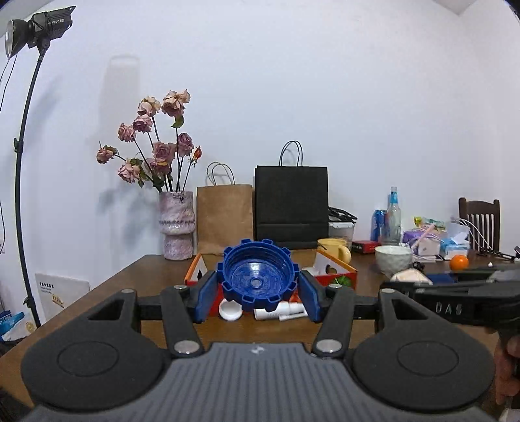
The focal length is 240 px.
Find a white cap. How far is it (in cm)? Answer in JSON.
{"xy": [230, 312], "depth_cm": 40.1}
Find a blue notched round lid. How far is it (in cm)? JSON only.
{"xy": [258, 279], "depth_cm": 15.7}
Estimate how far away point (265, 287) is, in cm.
15.3
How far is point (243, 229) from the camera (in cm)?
84.6
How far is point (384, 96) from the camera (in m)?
0.915
